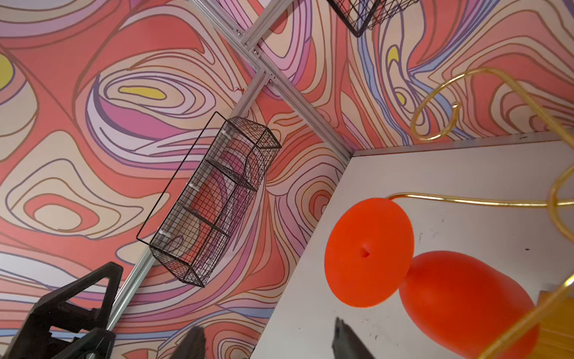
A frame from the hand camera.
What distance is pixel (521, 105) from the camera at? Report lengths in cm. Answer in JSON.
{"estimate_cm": 48.9}
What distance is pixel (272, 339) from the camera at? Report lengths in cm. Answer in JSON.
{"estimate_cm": 65.1}
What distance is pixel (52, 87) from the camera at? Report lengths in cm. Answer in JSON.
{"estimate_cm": 50.2}
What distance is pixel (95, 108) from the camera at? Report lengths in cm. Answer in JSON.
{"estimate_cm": 53.9}
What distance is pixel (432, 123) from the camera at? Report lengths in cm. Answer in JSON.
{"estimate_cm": 62.3}
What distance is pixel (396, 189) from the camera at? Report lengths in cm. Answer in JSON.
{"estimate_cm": 64.4}
